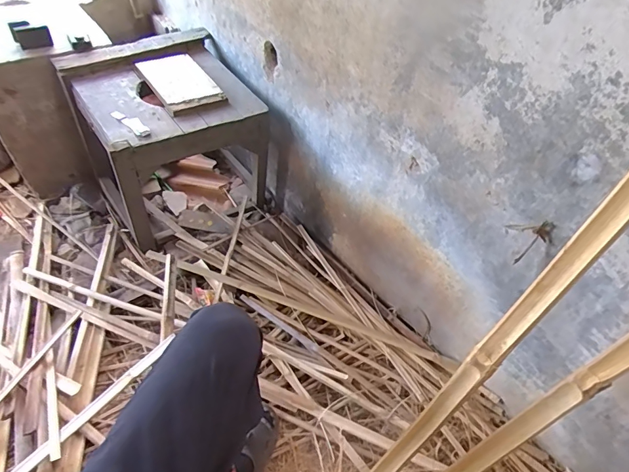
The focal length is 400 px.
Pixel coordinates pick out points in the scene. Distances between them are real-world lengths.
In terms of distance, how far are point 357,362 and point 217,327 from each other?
0.615m

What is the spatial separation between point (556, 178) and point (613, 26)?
21.2 centimetres

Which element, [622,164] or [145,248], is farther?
[145,248]

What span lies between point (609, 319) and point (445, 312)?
0.360 meters

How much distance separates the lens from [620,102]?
51.4 centimetres

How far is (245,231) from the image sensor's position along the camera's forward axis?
1223mm

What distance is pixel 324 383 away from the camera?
3.157 ft

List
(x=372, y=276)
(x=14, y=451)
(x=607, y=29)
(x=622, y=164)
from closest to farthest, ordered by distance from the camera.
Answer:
(x=607, y=29)
(x=622, y=164)
(x=14, y=451)
(x=372, y=276)

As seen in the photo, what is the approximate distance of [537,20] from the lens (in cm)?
54.4

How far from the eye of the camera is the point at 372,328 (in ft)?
3.478

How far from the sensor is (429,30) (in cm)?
67.3

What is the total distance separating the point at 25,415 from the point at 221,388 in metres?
0.620

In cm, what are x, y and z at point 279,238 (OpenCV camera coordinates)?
(-10.7, 0.8, 125.4)

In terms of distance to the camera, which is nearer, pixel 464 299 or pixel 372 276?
pixel 464 299

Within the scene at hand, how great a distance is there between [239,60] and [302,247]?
57.4cm

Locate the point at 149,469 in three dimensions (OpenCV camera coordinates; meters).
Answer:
(-0.186, 0.263, 0.456)

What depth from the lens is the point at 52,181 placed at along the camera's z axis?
120.1cm

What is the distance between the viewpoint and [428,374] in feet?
3.230

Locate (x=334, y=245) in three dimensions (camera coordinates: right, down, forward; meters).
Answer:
(0.062, 0.030, 1.224)

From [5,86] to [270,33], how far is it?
0.642 metres

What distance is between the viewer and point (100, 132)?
0.975m

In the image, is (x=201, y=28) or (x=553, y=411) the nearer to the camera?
(x=553, y=411)

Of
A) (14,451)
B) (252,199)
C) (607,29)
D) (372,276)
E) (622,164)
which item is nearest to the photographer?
(607,29)
